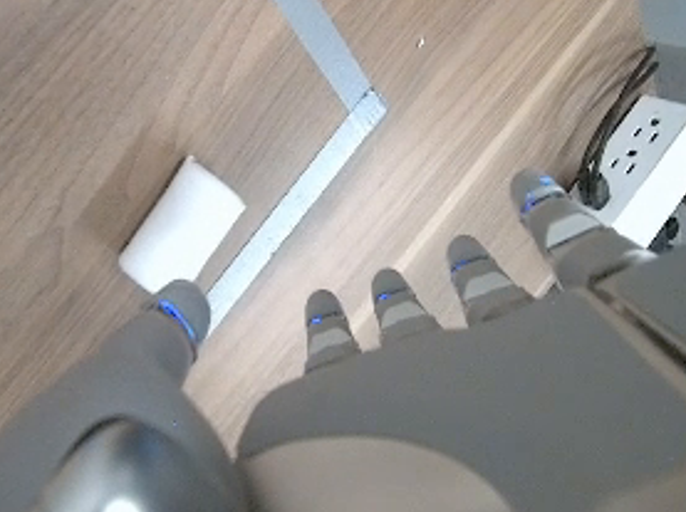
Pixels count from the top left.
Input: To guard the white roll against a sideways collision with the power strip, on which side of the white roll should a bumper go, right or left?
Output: right
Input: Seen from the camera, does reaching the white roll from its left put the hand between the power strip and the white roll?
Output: no
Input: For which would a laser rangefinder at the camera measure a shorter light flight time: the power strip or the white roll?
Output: the white roll
